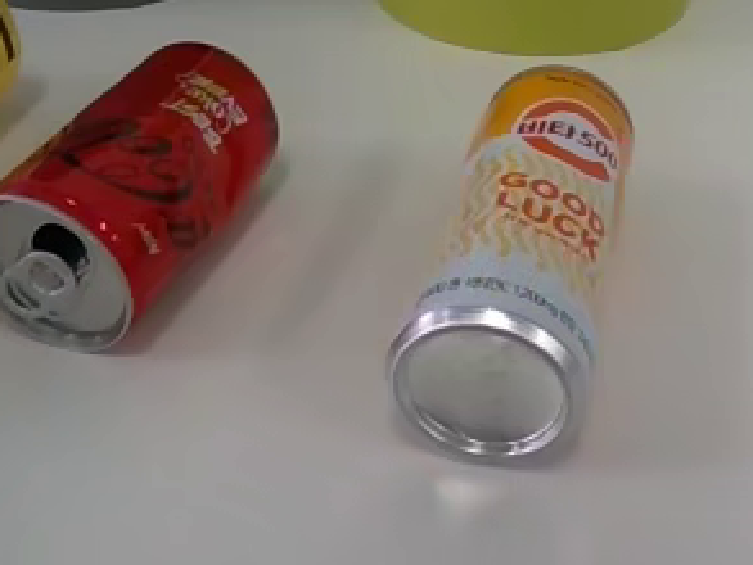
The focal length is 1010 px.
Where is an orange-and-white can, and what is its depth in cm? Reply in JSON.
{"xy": [525, 255], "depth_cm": 25.6}
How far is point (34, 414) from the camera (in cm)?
28.1
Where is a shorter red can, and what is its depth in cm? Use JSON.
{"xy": [122, 186], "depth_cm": 28.0}
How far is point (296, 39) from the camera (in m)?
0.456
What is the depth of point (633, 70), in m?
0.447
